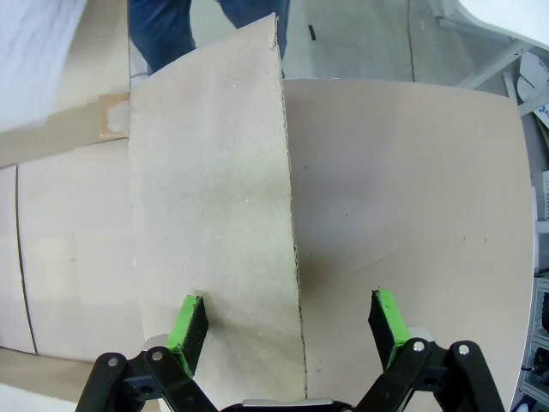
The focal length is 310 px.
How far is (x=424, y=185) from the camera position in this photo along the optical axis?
26.3cm

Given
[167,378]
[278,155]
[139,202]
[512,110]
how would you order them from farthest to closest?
[512,110]
[139,202]
[278,155]
[167,378]

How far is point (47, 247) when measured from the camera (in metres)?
0.29

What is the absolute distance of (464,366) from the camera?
0.08m

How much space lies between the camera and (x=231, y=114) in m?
0.13

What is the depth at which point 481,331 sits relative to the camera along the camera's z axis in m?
0.25

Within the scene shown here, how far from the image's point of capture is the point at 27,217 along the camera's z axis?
11.64 inches

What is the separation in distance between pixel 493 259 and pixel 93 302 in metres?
0.41

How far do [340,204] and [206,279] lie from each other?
0.17m

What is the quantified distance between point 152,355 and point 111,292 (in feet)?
0.75

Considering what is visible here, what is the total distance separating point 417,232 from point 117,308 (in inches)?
11.78

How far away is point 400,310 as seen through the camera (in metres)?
0.26

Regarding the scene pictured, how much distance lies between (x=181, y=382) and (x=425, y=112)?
0.972 feet

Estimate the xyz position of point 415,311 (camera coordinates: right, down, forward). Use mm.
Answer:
(135, 88, 259)

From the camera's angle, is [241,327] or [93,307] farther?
[93,307]

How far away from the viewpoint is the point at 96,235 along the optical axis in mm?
288

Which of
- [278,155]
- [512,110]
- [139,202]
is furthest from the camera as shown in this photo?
[512,110]

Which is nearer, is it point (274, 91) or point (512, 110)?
point (274, 91)

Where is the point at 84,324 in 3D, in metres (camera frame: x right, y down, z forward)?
(-0.201, 0.117, 0.284)

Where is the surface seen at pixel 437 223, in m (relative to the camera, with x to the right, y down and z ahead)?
(0.155, 0.007, 0.260)

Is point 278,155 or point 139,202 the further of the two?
point 139,202

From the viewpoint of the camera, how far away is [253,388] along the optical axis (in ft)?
0.42

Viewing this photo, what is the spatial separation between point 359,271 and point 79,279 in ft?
0.94
